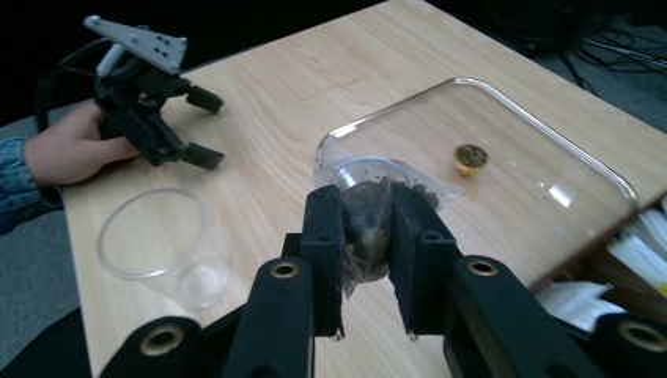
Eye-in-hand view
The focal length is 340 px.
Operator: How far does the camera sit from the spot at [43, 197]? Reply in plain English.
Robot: The spot at [43, 197] sits 34.5 cm from the camera.
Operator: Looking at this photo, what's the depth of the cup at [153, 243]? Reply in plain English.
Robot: Relative to the camera, the cup at [153, 243] sits at a depth of 32.6 cm.
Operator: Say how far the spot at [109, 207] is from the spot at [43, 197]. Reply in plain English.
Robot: The distance separating the spot at [109, 207] and the spot at [43, 197] is roughly 6.3 cm.
